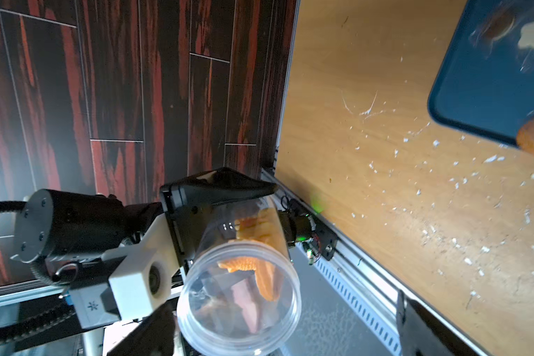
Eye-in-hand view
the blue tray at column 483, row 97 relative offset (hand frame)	right 262 mm, up 41 mm, forward 265 mm
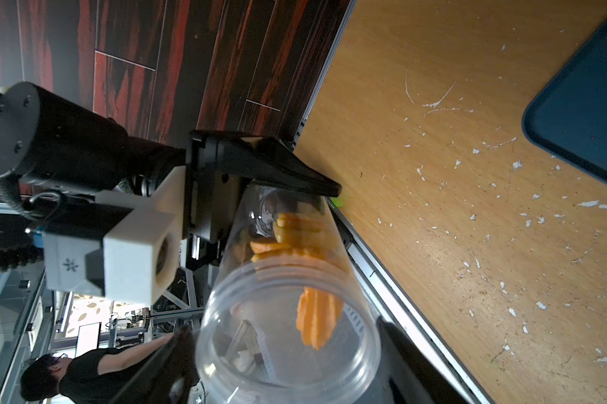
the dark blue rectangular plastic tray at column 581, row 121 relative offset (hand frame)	right 320 mm, up 30 mm, forward 217 mm
